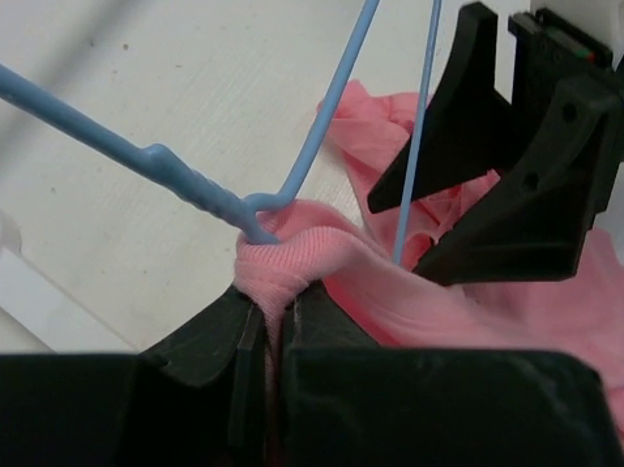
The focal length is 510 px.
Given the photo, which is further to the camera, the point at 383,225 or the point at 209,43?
the point at 209,43

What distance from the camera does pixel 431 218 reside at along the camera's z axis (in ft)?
1.115

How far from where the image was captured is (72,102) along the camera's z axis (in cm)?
37.1

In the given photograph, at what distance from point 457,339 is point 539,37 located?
0.450 feet

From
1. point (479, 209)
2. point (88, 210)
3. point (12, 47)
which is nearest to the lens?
point (479, 209)

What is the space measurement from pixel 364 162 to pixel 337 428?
1.081 ft

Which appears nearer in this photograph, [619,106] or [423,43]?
[619,106]

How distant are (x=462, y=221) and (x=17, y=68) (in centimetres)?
34.9

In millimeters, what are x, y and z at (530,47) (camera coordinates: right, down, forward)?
(98, -83, 226)

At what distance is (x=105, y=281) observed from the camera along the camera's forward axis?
334 mm

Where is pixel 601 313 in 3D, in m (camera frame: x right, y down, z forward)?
(0.171, 0.047, 0.305)

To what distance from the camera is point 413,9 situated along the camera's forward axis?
0.419 meters

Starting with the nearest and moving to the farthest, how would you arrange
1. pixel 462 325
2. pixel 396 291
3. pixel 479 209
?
pixel 396 291 → pixel 462 325 → pixel 479 209

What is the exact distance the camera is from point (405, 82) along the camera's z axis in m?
0.397

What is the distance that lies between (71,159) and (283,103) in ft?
0.525

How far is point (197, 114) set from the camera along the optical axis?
14.78 inches

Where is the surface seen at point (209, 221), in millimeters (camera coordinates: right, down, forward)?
(-71, -9, 352)

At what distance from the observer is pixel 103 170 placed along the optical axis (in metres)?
0.356

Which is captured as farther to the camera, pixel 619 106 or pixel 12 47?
pixel 12 47

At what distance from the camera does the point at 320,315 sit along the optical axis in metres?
0.098

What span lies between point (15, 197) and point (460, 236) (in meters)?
0.297

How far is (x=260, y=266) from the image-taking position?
10.9cm

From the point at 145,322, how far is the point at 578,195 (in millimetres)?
257
